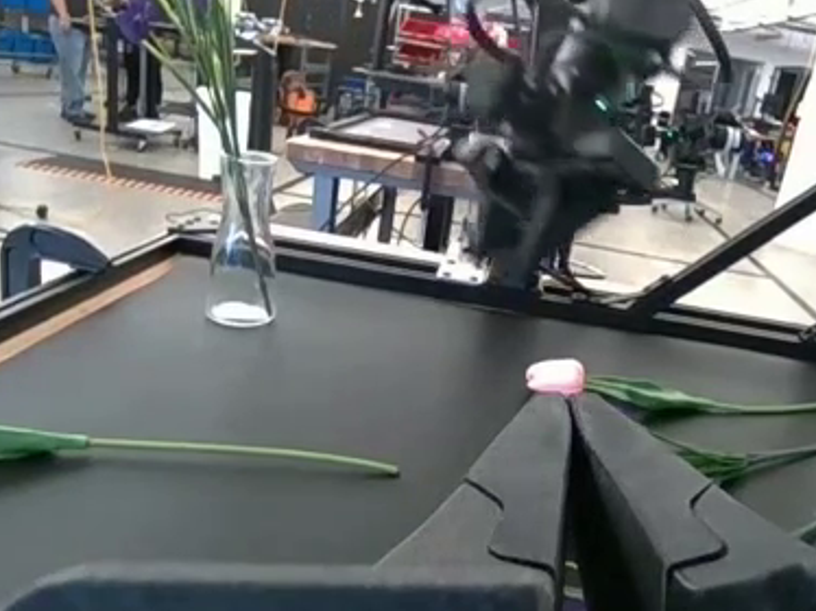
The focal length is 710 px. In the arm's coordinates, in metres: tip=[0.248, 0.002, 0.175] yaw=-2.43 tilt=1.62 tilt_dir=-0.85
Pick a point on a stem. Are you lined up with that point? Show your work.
Stem: pixel (302, 454)
Spot straight below the gripper: below the picture
Error right in the picture ≈ -0.112 m
Error up in the picture ≈ 0.288 m
Picture right, in the arm's axes = (cos(yaw), sin(yaw)) = (cos(-2.43), sin(-2.43)) = (-0.757, -0.653)
Picture up, in the arm's axes = (-sin(yaw), cos(yaw)) = (0.653, -0.757)
Move = error right · picture right + error up · picture up = -0.112 · (-0.757, -0.653) + 0.288 · (0.653, -0.757) = (0.273, -0.145) m
Target = tip + move = (0.248, 0.002) + (0.273, -0.145) = (0.521, -0.143) m
Length of the move = √(0.273² + (-0.145)²) = 0.309 m
Lined up (within 0.02 m)? 0.309 ≥ 0.02, so no
